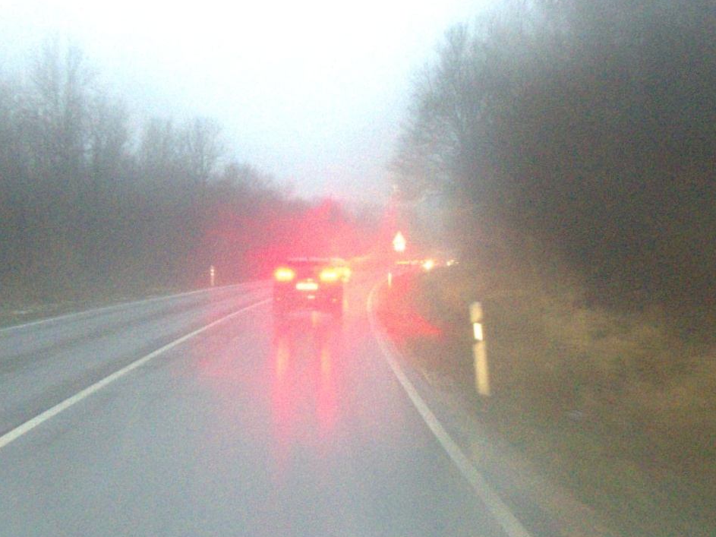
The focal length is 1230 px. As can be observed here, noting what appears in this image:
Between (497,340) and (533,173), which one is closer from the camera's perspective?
(497,340)

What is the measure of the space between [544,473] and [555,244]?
24173 millimetres

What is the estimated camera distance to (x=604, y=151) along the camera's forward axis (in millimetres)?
26505

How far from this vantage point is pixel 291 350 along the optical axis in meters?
29.8

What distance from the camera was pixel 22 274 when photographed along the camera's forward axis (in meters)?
52.0

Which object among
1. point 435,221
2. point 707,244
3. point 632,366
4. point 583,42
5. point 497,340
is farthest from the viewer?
point 435,221

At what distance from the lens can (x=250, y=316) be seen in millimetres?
29729

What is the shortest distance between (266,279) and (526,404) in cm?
1616

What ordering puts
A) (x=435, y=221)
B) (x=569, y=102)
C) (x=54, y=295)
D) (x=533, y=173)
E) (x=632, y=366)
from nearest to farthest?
1. (x=632, y=366)
2. (x=569, y=102)
3. (x=533, y=173)
4. (x=54, y=295)
5. (x=435, y=221)

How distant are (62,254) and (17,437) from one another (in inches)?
1687

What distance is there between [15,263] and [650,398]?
1665 inches

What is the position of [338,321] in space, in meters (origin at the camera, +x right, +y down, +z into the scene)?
(-0.49, 1.22, 29.74)

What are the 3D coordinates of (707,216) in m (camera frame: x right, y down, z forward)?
(5.49, -0.78, 19.55)

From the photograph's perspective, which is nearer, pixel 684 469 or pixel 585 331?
pixel 684 469

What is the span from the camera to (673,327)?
18.0 metres

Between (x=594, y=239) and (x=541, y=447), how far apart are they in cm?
1905

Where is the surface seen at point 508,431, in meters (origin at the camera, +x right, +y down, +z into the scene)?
(1.40, 1.45, 11.48)

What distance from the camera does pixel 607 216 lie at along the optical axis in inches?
1037

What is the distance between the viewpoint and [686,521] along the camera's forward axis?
25.9 feet

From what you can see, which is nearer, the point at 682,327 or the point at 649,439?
the point at 649,439

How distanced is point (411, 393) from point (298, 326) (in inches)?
612

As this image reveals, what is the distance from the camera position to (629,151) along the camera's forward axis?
2614 cm

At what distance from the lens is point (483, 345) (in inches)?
578
